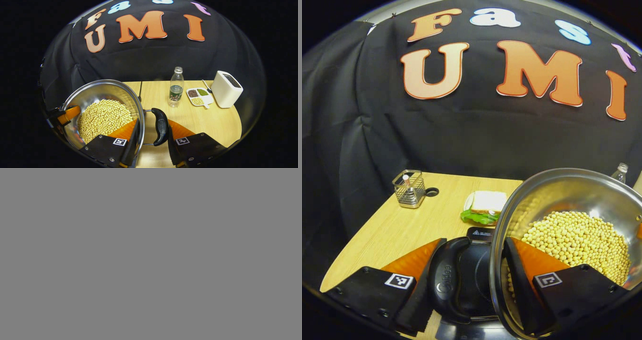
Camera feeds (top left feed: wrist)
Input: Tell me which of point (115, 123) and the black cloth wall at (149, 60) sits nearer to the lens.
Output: point (115, 123)
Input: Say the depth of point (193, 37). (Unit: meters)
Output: 0.314 meters
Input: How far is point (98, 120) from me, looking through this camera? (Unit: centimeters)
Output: 14.8 centimeters
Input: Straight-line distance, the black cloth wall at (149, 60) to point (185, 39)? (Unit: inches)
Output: 10.4 inches
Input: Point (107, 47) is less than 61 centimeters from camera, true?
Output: yes
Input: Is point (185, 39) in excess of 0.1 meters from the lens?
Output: yes
